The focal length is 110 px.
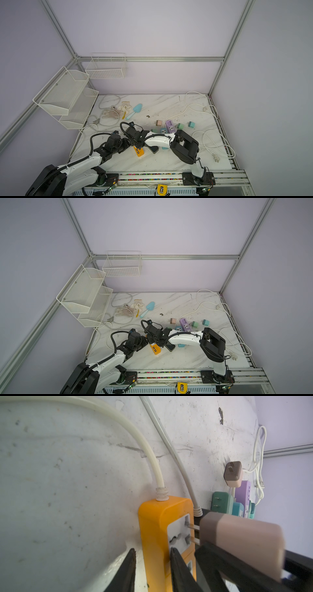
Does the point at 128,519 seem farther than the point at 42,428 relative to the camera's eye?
Yes

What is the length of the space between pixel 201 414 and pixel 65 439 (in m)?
0.189

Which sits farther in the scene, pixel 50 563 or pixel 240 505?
pixel 240 505

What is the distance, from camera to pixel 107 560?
0.302 feet

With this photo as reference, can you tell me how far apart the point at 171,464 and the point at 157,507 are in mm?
64

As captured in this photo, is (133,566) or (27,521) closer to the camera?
(27,521)

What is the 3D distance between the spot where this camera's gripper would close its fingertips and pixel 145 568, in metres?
0.033

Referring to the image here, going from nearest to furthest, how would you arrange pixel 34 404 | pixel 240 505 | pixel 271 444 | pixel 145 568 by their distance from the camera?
pixel 34 404 < pixel 145 568 < pixel 240 505 < pixel 271 444

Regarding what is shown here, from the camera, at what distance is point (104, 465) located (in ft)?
0.282

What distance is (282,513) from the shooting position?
562 millimetres

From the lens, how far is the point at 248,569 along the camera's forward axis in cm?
6.5

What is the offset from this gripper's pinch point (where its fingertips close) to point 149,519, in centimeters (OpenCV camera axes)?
(-0.3, -3.0, 0.0)

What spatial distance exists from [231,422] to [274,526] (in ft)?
0.940

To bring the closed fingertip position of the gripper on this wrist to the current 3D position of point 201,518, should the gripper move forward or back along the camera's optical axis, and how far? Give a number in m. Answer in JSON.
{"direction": "forward", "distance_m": 0.062}

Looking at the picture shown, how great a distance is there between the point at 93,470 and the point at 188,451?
5.05 inches

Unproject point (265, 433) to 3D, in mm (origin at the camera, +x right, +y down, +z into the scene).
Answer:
(558, -274, 551)

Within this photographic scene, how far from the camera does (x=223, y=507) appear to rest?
0.662ft

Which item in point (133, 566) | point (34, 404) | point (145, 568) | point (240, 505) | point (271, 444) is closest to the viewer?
point (34, 404)

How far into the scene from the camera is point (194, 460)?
16.8cm

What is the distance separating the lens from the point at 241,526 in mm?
72

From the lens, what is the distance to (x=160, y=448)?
12.2 cm

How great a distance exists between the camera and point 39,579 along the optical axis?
66mm

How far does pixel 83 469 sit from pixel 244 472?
0.494 meters

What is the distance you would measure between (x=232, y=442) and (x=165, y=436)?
25.5 cm

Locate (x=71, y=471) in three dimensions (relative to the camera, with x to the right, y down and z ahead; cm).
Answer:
(-5.5, -1.3, 7.3)

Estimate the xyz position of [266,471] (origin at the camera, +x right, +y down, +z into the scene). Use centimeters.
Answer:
(66.3, -11.6, 64.7)

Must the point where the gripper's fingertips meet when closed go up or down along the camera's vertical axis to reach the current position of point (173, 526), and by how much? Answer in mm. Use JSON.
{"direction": "up", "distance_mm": 23}
